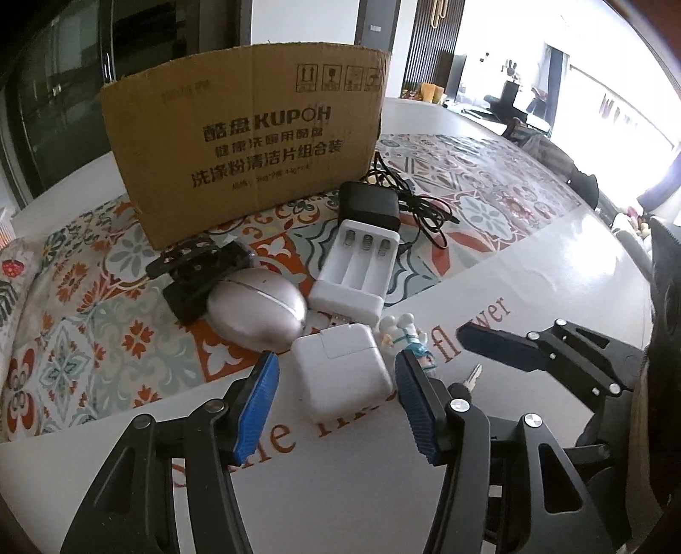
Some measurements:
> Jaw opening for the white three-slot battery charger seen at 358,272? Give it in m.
0.047 m.
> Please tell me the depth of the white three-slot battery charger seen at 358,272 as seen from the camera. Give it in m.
0.181 m.
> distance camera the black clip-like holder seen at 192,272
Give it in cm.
14.7 cm.
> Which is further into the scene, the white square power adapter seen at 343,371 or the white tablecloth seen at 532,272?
The white tablecloth.
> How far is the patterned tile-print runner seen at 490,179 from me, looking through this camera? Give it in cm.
34.5 cm.
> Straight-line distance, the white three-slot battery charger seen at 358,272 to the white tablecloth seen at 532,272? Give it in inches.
7.8 in.
